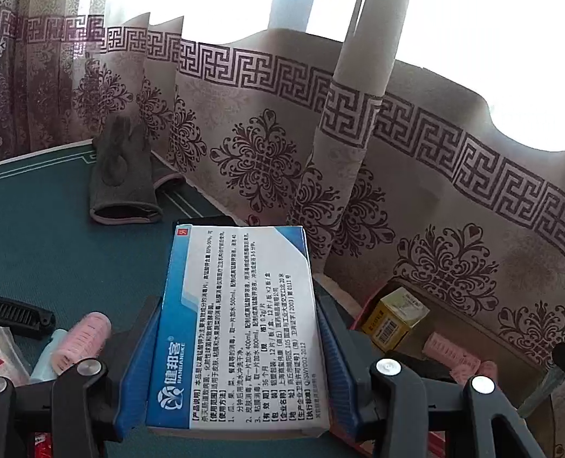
(1) i need the depth for the pink hair roller near (81,340)
(Unit: m) Format: JSON
Solution: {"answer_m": 0.19}
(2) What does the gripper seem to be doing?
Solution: It seems to be picking up or moving a printed box.
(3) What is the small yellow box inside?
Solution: A larger open box
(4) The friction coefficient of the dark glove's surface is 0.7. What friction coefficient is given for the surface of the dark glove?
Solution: 0.7
(5) Depth of the blue-and-white medicine box near (240,323) from the viewer? (Unit: m) Format: JSON
Solution: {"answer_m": 0.10}
(6) Which of the spot at (260,7) or the point near (5,315) is the shorter distance from the camera? Format: JSON
Solution: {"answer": "point near (5,315)"}
(7) What distance separates the curtain near (341,161) from the camera? (Unit: m) Format: JSON
Solution: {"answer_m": 0.29}
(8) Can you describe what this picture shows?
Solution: A gripper holds a blue and white box covered in Chinese text above a dark green surface, with a dark glove, pink cylindrical items, an open box of small things and patterned curtains around it.
